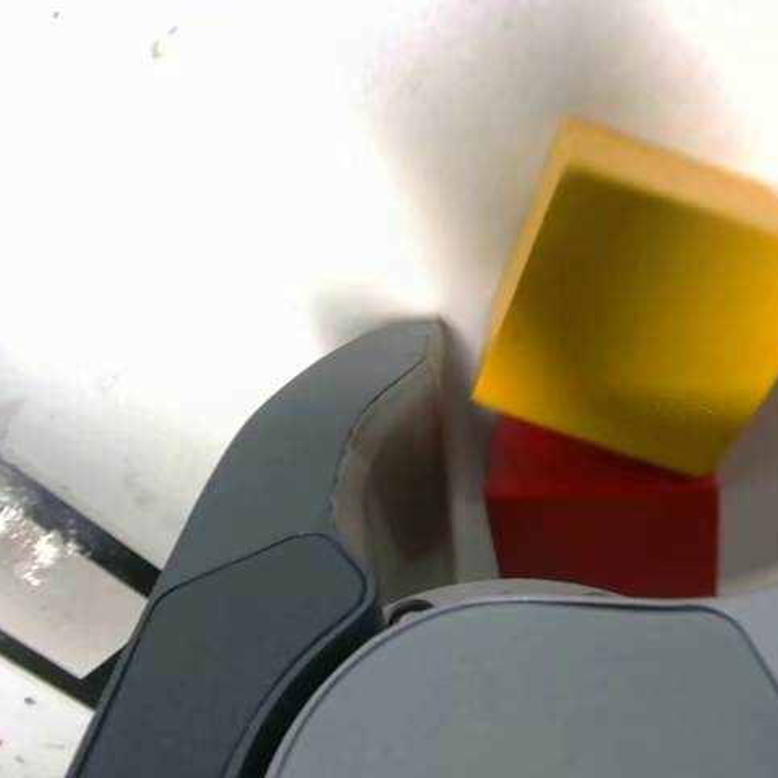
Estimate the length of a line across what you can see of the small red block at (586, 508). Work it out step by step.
Real size ≈ 4.0 cm
Edge pixels: (486, 493), (717, 528)
Size in the image = √((717 − 486)² + (528 − 493)²) = 234 px
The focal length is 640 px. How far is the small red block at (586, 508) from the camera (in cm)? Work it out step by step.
Distance from the camera = focal length × real size / size in the image = 640 × 4.0 / 234 = 10.9 cm
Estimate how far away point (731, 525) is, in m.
0.155
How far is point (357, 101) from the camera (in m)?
0.118
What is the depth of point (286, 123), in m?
0.123
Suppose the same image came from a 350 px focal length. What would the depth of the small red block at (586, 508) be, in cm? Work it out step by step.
Distance from the camera = focal length × real size / size in the image = 350 × 4.0 / 234 = 6.0 cm
